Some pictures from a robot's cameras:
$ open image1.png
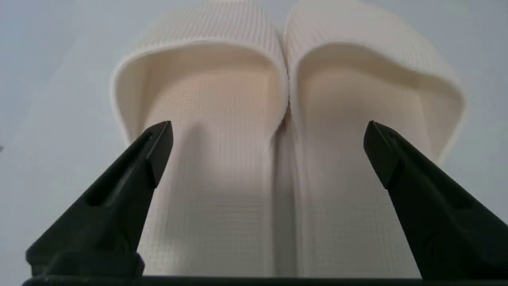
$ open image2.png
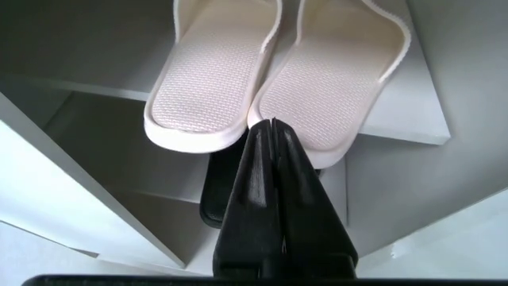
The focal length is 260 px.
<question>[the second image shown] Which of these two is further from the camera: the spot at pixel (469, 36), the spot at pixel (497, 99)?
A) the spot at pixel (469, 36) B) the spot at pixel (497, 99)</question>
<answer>A</answer>
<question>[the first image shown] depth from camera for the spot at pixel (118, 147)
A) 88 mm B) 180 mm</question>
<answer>B</answer>
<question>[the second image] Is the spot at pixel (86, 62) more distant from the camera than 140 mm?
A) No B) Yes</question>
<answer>B</answer>
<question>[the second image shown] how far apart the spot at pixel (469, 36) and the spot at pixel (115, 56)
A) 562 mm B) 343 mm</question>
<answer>B</answer>
